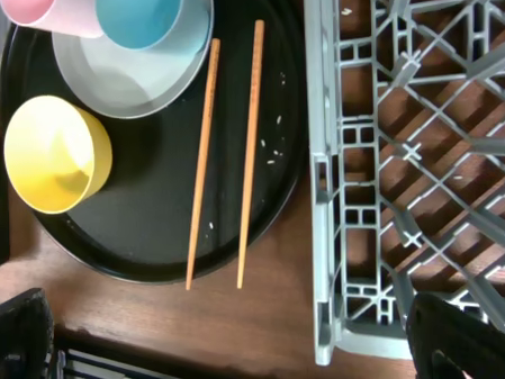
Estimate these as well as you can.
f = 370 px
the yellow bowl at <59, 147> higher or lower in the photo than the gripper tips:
higher
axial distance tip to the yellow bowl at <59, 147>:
32 cm
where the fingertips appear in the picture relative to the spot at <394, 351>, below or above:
above
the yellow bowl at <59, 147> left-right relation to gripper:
left
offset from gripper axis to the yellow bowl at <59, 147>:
left by 19 cm / down by 7 cm
